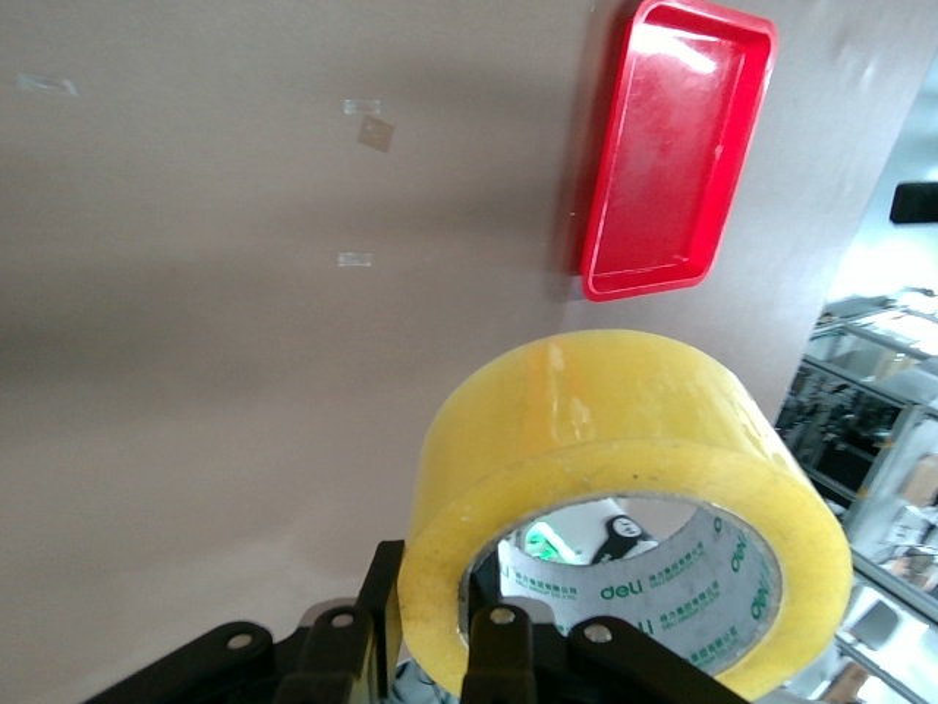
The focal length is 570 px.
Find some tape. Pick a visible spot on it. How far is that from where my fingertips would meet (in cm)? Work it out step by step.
Where the fingertips would meet: at (438, 573), depth ≈ 16.4 cm
Tape: at (575, 418), depth ≈ 12.1 cm
Ahead = object depth - fingertip depth = 12.1 - 16.4 = -4.3 cm
Right of the fingertips ≈ 3.2 cm
Down from the fingertips ≈ -4.9 cm
Straight-line distance = √(ahead² + right² + down²) = √((-4.3)² + 3.2² + (-4.9)²) = 7.3 cm
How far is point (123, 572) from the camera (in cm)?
52.8
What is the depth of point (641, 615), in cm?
17.9
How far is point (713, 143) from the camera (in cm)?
74.3
